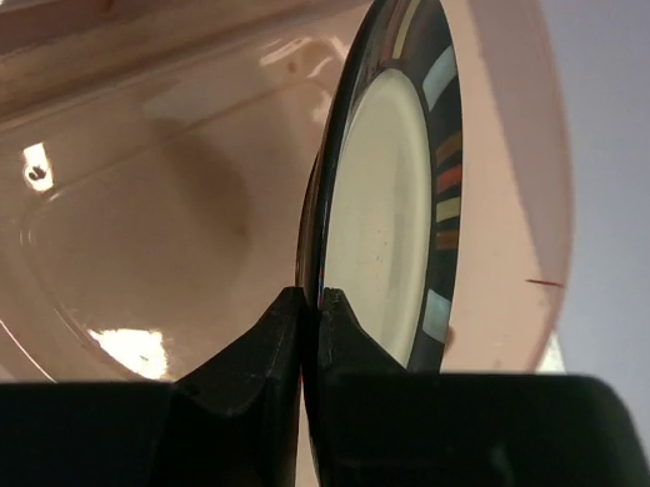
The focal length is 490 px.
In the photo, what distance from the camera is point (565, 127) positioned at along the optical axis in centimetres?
50.0

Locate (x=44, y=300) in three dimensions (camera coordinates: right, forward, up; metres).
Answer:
(-0.172, 0.298, -0.035)

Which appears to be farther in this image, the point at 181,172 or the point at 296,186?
the point at 296,186

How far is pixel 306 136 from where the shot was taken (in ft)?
1.322

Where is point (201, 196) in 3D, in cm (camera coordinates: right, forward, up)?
(-8.9, 35.4, 3.4)

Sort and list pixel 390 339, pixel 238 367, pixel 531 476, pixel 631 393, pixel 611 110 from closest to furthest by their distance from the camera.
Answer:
pixel 531 476
pixel 238 367
pixel 390 339
pixel 611 110
pixel 631 393

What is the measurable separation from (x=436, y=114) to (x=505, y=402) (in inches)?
8.30

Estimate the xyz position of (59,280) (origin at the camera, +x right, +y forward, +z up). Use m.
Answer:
(-0.165, 0.303, -0.023)

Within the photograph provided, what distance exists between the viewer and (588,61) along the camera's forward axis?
0.452 metres

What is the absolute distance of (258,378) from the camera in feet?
0.264

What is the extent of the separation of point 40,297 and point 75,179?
0.249 ft

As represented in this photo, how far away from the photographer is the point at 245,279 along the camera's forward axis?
1.236 feet

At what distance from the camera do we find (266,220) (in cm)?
38.6

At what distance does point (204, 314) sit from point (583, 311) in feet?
1.579

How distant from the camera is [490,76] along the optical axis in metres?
0.533

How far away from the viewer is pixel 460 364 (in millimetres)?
539

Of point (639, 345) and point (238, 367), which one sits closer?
point (238, 367)

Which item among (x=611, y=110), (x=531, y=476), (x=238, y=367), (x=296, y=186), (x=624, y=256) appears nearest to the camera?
(x=531, y=476)

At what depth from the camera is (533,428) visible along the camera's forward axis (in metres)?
0.032

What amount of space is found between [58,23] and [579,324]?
0.633 m

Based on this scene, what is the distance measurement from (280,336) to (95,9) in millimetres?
297

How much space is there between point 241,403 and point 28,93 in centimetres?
30.1

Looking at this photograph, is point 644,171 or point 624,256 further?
point 624,256
